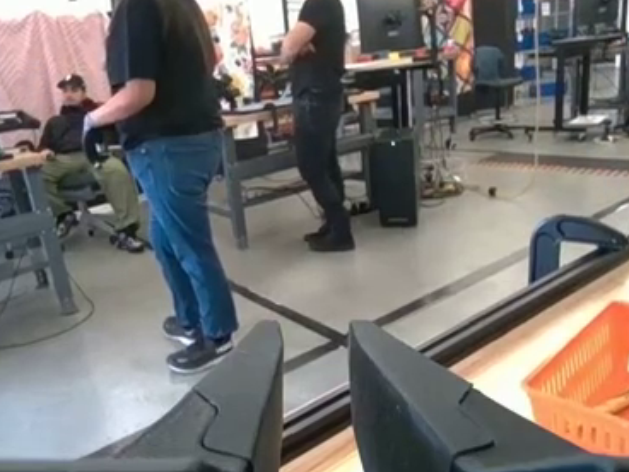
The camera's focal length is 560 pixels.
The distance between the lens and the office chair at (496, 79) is 4.80 m.
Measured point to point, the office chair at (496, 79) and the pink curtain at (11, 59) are 3.72 m apart.
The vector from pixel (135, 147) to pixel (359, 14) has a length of 2.68 m.
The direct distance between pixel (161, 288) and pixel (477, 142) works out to 3.71 m.
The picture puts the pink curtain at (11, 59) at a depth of 3.35 m.
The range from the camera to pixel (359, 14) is 3.94 m.
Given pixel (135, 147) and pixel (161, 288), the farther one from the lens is pixel (161, 288).
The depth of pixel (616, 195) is 3.79 m.
